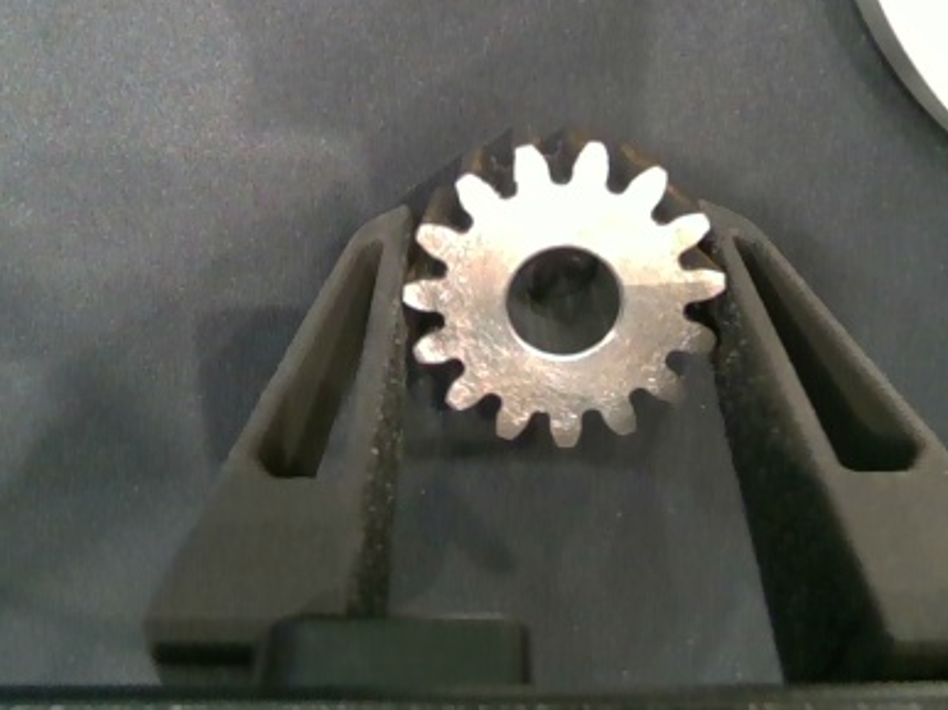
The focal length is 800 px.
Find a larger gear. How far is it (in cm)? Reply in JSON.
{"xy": [566, 234], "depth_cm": 9.9}
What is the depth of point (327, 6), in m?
0.118
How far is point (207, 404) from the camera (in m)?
0.137
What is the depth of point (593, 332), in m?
0.116
